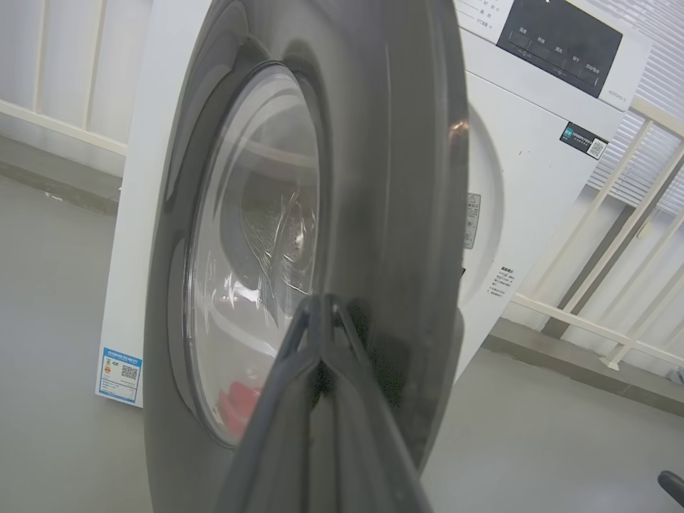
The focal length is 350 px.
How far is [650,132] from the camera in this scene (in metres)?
1.353

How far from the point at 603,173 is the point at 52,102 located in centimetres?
211.8

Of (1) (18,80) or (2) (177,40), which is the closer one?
(2) (177,40)

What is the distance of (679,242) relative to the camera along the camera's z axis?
157.7cm

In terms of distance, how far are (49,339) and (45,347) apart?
28 mm

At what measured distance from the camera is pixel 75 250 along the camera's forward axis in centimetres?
100.8

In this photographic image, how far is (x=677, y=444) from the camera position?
144.0 centimetres

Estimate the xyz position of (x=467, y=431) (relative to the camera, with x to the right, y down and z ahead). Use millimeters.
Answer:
(363, 508, 998)

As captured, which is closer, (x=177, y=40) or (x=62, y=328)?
(x=177, y=40)

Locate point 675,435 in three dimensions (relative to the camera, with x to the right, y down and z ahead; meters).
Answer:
(1.479, 0.793, 1.514)

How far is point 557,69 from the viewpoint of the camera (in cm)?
45.8

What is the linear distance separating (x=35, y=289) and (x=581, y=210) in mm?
1931

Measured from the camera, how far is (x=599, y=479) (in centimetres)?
103.3

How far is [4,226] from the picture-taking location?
970 millimetres

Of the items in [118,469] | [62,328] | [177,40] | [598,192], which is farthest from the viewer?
[598,192]

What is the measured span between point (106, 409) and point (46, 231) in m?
0.737

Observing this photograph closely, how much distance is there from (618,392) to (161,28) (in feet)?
7.247

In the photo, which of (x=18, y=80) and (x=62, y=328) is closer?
(x=62, y=328)

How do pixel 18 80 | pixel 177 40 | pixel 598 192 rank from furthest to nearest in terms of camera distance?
pixel 598 192
pixel 18 80
pixel 177 40

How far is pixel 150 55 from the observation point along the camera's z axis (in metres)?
0.418

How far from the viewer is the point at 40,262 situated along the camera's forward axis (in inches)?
35.38

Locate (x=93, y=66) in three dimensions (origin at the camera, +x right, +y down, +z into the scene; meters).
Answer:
(-0.878, -0.676, 1.186)

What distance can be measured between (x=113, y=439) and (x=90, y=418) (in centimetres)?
6.3
